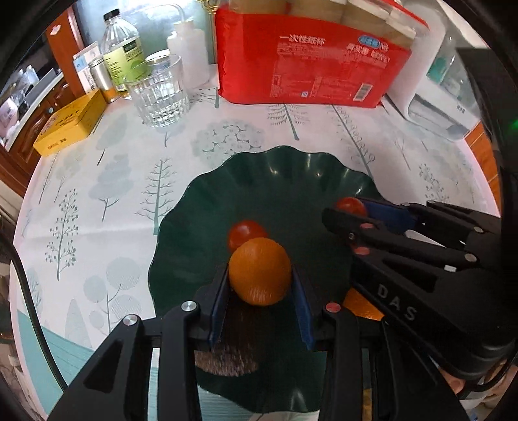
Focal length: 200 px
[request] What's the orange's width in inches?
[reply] 1.3
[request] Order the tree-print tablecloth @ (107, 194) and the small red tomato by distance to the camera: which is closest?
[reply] small red tomato
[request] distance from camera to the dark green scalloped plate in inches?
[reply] 7.4
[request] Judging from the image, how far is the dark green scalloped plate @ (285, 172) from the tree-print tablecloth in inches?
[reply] 8.3
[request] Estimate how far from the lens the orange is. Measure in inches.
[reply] 3.8
